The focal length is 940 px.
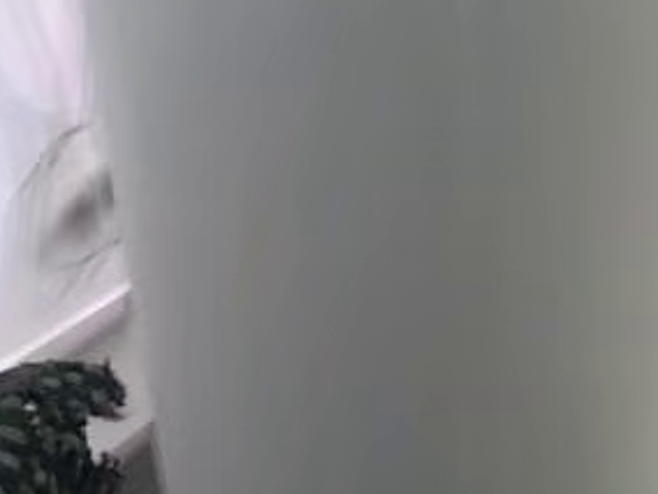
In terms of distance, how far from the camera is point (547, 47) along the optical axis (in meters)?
0.050

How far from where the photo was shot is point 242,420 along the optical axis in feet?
0.185

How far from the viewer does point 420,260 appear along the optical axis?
52 mm

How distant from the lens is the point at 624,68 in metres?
0.052

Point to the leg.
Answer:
[434, 253]

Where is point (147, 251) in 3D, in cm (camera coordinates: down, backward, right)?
(0.0, -5.7, -1.1)

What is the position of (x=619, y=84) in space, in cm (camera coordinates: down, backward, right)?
(-0.8, -5.2, 1.5)

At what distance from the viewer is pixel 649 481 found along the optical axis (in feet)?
0.187

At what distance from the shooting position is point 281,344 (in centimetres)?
5.4

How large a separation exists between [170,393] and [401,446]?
1.5 cm

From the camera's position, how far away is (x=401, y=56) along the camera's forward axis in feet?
0.162

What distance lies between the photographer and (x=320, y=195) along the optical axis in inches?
2.04

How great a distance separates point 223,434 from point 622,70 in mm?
31
